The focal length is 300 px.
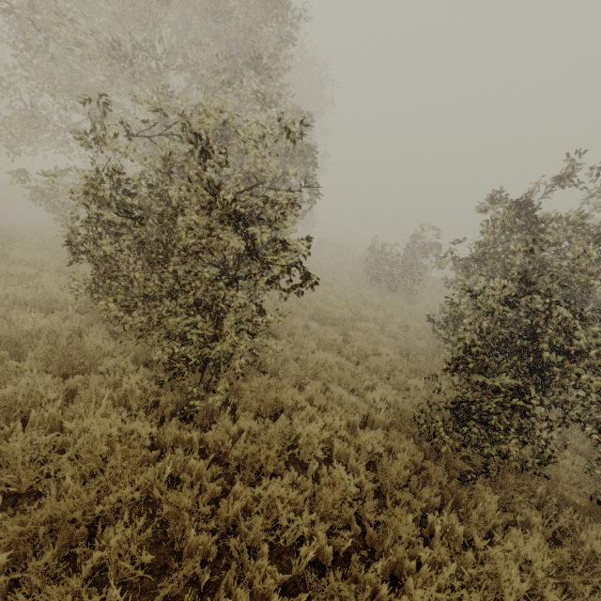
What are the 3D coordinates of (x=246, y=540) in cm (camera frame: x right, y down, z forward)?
(-58, 260, 325)

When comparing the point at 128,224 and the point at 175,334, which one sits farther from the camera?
the point at 175,334

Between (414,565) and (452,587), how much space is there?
70 cm

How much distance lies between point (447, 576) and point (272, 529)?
1.95 meters

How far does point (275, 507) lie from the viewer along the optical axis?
3.61 metres

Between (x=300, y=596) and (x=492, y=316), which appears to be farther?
(x=492, y=316)

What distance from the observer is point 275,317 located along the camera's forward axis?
4777 millimetres

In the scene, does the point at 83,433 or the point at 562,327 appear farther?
the point at 83,433

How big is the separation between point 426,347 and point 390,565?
7.60m

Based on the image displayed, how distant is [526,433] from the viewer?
4363 mm

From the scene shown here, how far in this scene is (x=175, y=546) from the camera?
3172mm

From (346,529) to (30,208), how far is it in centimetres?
2078

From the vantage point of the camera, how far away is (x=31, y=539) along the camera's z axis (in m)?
2.74

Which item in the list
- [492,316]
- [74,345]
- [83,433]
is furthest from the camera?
[74,345]

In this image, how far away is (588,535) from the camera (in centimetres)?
424

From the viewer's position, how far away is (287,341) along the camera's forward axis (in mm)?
8547

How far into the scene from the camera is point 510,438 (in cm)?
422

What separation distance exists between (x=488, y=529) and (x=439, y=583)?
1449 mm

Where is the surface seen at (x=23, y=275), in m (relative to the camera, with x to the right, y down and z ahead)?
(-7.05, -0.63, 7.64)

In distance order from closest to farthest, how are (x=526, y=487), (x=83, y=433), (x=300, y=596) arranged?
(x=300, y=596), (x=83, y=433), (x=526, y=487)

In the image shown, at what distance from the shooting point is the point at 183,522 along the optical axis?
304cm
